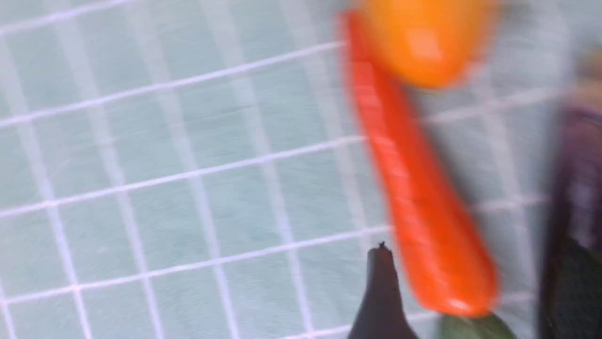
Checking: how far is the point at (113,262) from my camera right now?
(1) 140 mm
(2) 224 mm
(2) 224 mm

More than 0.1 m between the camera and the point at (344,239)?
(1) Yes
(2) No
(1) Yes

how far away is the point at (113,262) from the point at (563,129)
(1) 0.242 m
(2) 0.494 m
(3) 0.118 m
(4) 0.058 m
(1) 0.242 m

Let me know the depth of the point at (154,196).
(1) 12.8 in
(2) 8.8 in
(2) 8.8 in

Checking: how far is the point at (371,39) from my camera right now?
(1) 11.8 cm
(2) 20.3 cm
(2) 20.3 cm

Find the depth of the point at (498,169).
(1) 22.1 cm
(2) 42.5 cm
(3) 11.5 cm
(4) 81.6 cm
(1) 22.1 cm

